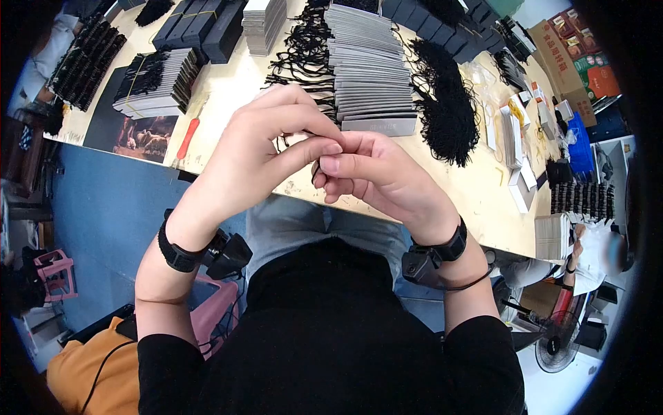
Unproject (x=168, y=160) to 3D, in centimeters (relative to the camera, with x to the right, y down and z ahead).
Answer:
(-23.0, -7.1, 26.3)

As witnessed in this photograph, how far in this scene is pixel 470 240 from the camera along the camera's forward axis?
23.4 centimetres

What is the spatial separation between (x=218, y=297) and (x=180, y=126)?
2.434ft

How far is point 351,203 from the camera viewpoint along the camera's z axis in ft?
0.967

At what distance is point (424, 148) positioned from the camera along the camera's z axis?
31.4 cm

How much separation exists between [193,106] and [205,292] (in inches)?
36.72

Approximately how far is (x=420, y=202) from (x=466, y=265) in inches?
6.11

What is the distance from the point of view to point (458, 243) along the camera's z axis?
0.204 metres

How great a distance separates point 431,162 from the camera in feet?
1.036

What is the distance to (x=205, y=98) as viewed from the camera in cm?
27.0

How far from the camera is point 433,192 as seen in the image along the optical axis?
0.563 feet

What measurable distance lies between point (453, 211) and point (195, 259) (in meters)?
0.271

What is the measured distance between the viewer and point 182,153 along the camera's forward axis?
265mm

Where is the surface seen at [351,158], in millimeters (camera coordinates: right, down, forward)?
(26, -37, 161)

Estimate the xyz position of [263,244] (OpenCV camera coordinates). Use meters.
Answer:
(-0.112, 0.077, 0.420)

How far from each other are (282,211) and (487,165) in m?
0.453

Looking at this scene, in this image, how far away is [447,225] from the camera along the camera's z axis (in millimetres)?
193
